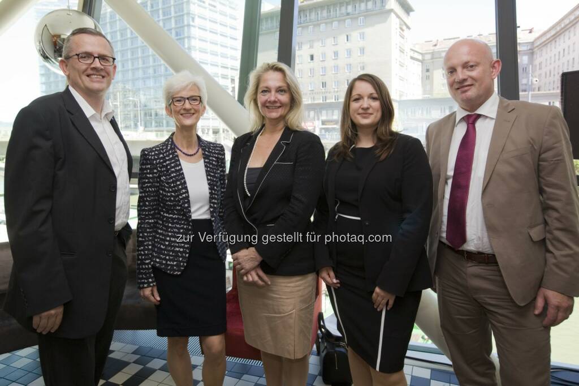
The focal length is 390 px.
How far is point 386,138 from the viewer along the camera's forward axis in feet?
5.85

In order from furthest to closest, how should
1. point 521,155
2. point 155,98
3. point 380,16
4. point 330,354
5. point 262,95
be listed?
1. point 155,98
2. point 380,16
3. point 330,354
4. point 262,95
5. point 521,155

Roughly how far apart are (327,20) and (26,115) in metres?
2.76

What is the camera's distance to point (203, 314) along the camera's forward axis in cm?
210

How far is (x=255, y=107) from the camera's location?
2.19 meters

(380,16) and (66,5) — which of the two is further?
(66,5)

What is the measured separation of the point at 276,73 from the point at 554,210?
1408 millimetres

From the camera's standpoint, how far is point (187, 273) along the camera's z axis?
2.07 m

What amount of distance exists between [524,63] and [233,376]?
3.05 m

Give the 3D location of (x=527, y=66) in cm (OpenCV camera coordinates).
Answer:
(170, -90, 280)

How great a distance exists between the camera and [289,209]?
1.88 m

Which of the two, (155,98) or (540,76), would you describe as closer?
(540,76)

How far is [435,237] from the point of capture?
6.31ft

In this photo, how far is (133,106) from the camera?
480cm

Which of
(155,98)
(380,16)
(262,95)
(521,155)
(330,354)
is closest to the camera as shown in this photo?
(521,155)

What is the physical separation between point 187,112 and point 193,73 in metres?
1.60

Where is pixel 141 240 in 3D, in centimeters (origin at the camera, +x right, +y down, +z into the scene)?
(-78, 25, 206)

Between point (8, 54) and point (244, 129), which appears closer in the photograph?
point (244, 129)

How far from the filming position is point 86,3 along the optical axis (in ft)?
16.3

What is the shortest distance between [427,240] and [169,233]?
133 centimetres

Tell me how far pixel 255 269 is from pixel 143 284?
0.62m

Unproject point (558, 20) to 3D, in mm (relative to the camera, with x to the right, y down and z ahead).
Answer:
(1884, -1208, 2744)

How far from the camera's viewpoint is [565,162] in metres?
1.62
